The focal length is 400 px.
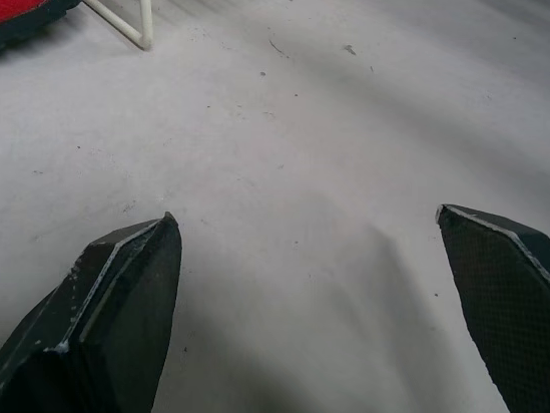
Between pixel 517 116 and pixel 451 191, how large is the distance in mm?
69

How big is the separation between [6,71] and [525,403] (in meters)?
0.18

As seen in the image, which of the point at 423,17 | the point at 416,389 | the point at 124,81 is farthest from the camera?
the point at 423,17

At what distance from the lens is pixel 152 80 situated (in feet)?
0.48

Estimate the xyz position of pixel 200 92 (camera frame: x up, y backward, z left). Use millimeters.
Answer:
(43, -147, 28)

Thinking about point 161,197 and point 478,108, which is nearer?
point 161,197

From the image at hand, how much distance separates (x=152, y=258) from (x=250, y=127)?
0.236 ft

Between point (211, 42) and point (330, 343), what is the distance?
134 millimetres

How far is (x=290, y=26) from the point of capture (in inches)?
7.49

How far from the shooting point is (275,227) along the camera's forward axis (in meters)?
0.12

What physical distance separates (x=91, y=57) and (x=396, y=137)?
122mm

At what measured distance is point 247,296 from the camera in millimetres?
102

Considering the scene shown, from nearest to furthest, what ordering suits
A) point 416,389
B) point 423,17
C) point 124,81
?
point 416,389
point 124,81
point 423,17

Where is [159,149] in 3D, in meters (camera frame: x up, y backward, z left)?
(0.019, -0.127, 0.037)

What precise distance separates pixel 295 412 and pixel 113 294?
0.05 meters

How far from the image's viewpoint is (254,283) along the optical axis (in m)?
0.10

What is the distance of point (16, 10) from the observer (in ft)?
0.45

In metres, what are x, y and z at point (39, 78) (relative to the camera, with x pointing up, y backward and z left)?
(0.046, -0.138, 0.085)

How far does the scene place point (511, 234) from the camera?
74 millimetres

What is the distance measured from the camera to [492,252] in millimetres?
79

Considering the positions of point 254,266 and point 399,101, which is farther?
point 399,101

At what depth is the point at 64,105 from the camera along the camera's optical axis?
13.2 centimetres
